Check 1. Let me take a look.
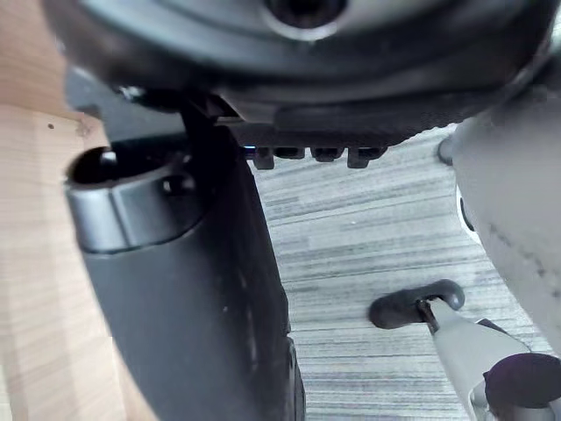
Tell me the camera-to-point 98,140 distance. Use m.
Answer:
0.725
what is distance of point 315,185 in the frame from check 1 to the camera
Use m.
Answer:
0.640
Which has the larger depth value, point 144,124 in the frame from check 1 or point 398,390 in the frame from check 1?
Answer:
point 398,390 in the frame from check 1
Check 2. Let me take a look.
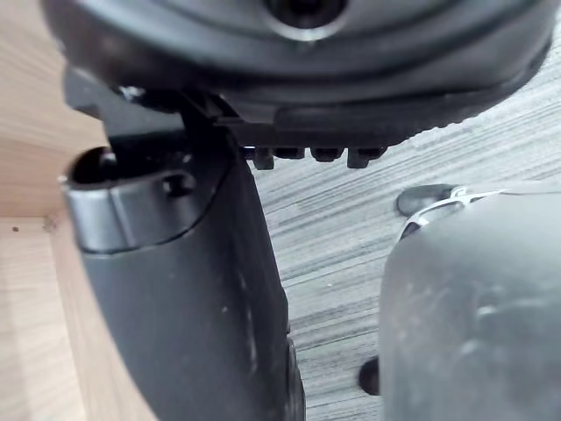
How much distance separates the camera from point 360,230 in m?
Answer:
0.593
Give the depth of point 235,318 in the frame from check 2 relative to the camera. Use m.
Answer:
0.063
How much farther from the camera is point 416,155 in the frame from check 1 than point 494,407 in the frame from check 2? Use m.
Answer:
0.489
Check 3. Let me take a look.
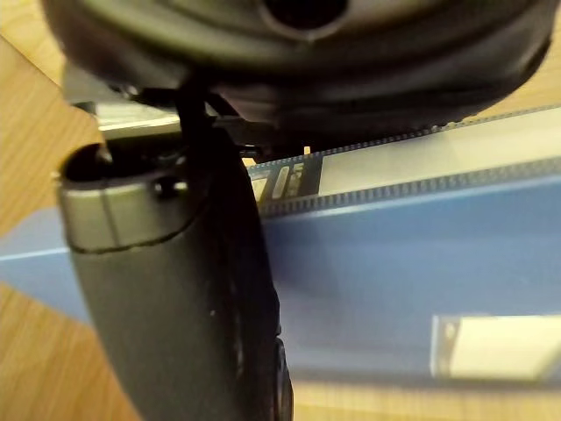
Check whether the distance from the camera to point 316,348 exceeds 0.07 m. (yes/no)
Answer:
yes
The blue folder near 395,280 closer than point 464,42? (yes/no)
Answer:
no
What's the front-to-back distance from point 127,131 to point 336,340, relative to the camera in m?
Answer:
0.070
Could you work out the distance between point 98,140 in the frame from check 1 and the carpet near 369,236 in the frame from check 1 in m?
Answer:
0.759
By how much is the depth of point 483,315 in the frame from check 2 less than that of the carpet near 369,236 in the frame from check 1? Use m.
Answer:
0.506
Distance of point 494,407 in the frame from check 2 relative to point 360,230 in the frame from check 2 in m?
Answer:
0.531
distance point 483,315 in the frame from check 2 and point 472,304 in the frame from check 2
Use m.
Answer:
0.007
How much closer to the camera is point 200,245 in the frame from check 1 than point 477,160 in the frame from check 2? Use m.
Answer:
0.477
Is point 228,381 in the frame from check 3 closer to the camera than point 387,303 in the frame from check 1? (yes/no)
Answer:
yes
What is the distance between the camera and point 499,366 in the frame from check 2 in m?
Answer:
0.078
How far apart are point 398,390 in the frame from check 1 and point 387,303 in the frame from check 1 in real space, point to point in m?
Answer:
0.197
